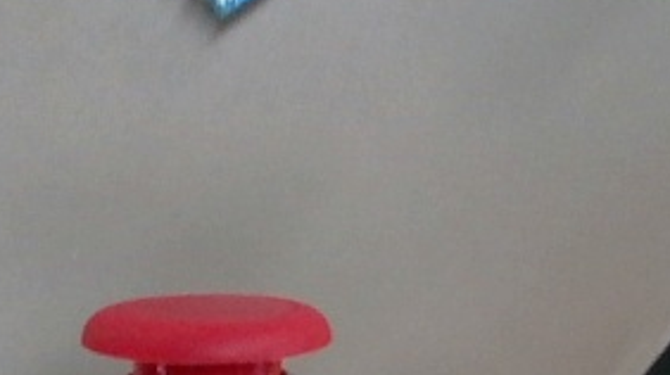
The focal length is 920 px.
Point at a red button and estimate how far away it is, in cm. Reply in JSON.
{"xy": [205, 350], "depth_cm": 13.7}
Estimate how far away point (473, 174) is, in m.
0.400
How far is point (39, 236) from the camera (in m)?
0.389
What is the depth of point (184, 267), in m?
0.398
